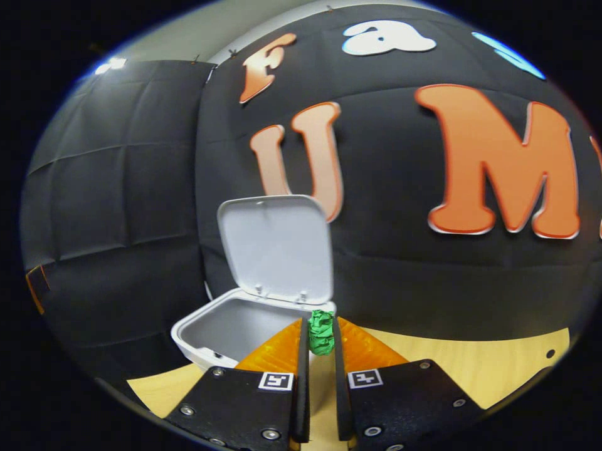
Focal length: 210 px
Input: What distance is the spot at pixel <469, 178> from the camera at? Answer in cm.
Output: Roughly 24 centimetres.
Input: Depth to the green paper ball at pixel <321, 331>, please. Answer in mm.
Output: I'd say 123 millimetres.
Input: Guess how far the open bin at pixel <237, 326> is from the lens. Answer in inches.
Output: I'd estimate 14 inches.
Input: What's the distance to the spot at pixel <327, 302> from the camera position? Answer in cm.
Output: Around 30 centimetres.
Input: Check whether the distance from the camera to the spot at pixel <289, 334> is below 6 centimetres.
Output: no
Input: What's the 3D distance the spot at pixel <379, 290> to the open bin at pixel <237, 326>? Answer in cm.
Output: They're about 34 centimetres apart.
